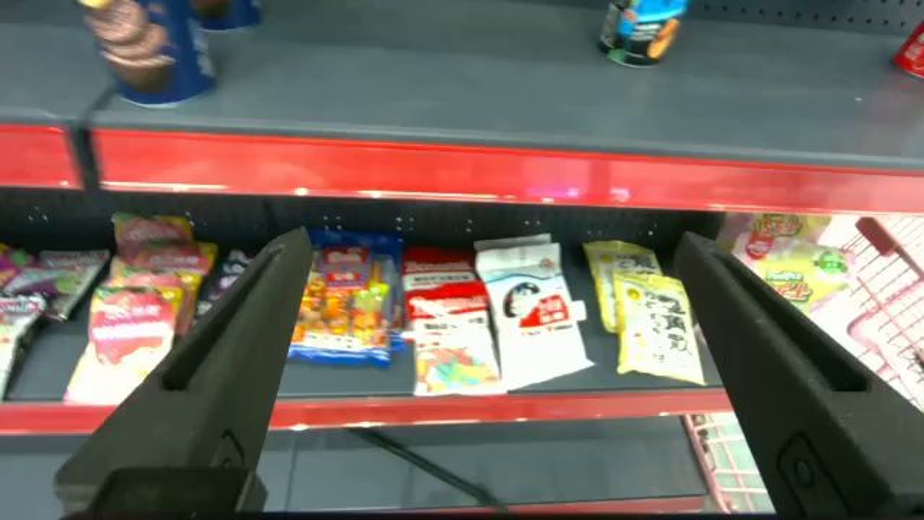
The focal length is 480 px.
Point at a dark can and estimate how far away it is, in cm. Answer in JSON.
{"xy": [146, 29], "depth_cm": 30.0}
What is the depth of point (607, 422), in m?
1.073
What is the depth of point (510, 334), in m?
0.692
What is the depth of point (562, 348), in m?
0.698
